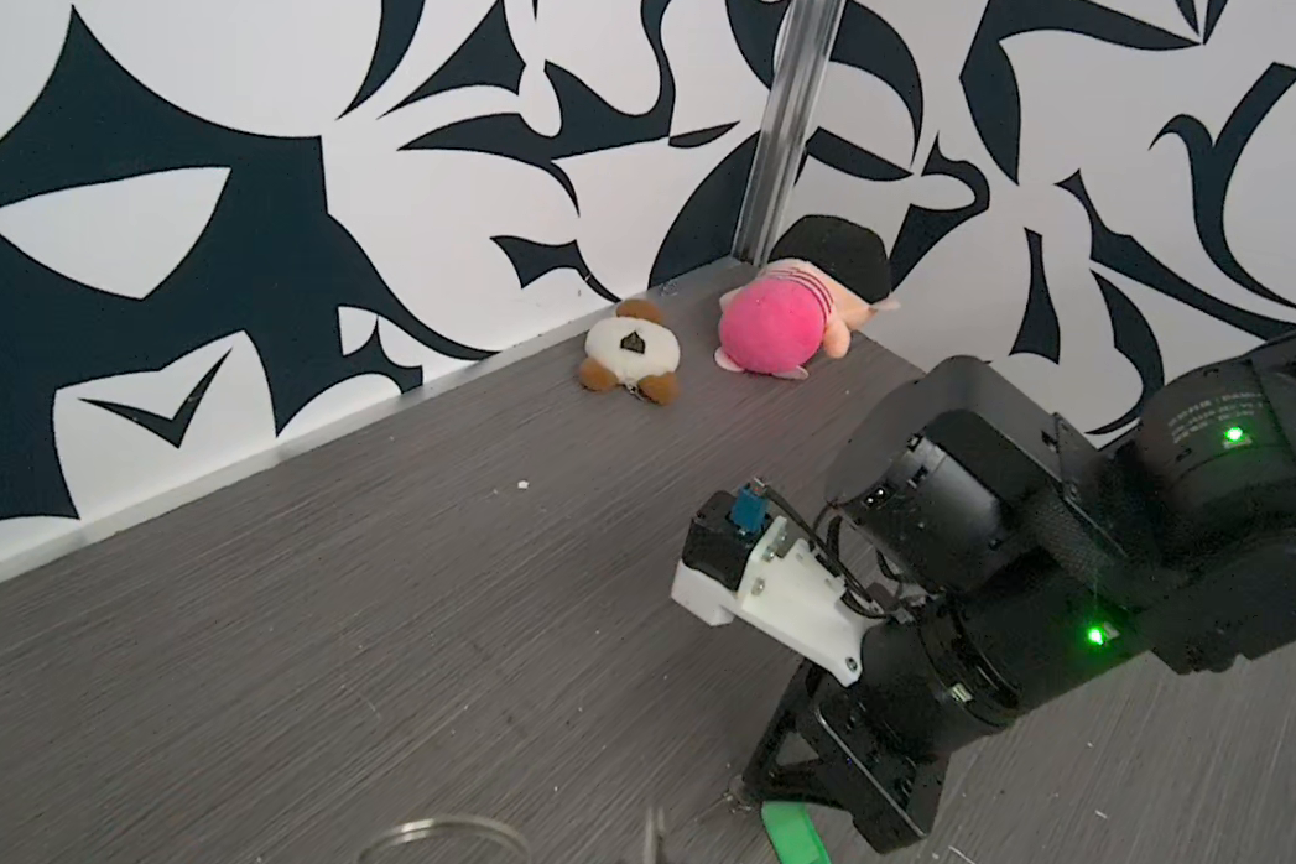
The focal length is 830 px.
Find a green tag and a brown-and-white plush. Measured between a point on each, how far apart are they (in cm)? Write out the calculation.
Green tag: pixel (795, 834), depth ≈ 41.4 cm
Brown-and-white plush: pixel (629, 344), depth ≈ 66.2 cm
Difference across the image ≈ 27.2 cm
Depth difference = 66.2 − 41.4 = 24.8 cm
Total distance = √(difference across the image² + depth difference²) = √(27.2² + 24.8²) = 36.8 cm
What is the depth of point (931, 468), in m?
0.280
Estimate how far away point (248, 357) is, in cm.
53.5
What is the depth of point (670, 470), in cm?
60.7
